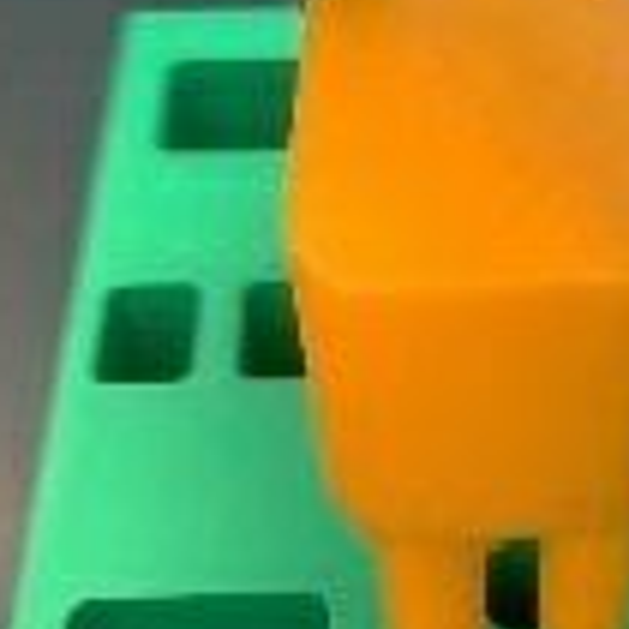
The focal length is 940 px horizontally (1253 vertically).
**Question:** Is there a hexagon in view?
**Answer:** No

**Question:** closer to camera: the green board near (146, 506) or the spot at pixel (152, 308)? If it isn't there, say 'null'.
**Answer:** the green board near (146, 506)

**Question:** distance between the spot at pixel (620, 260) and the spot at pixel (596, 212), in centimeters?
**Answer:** Around 0.7cm.

